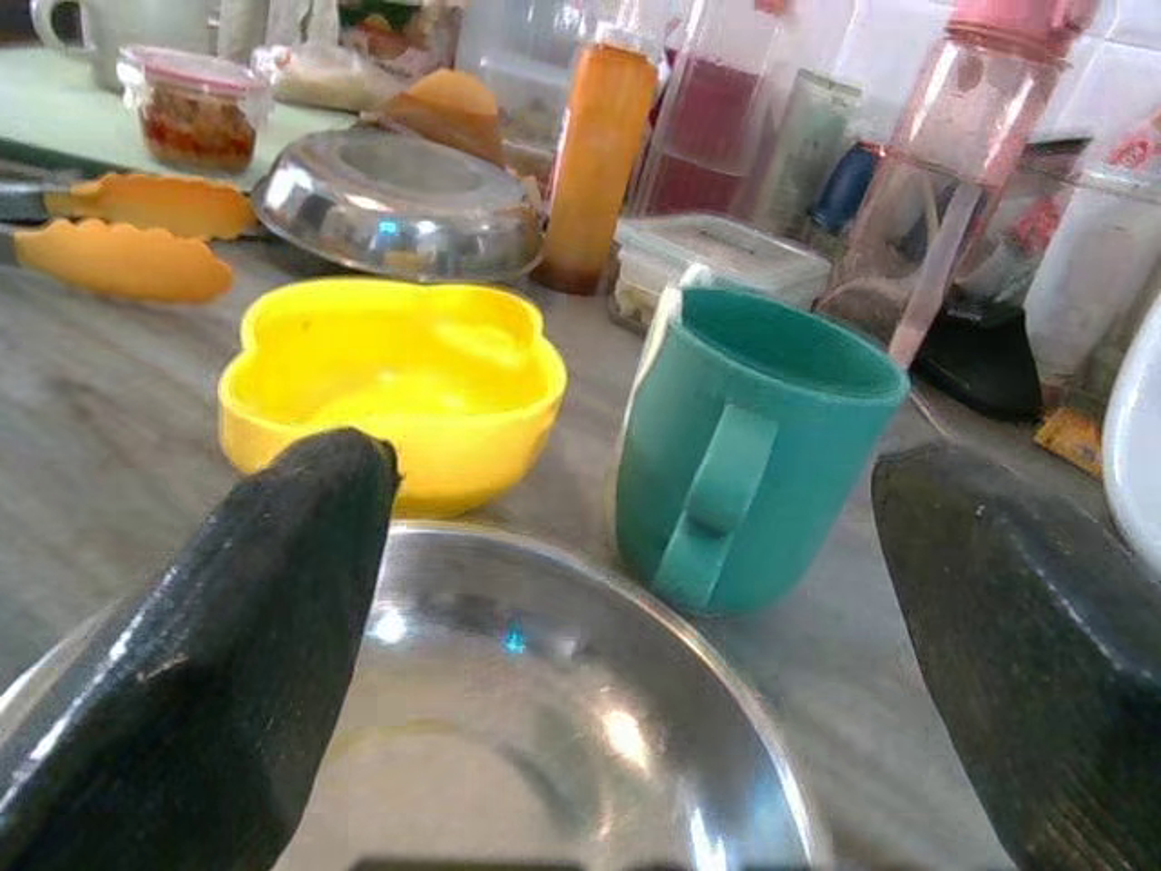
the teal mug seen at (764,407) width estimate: 7.3 centimeters
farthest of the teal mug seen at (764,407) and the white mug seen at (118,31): the white mug
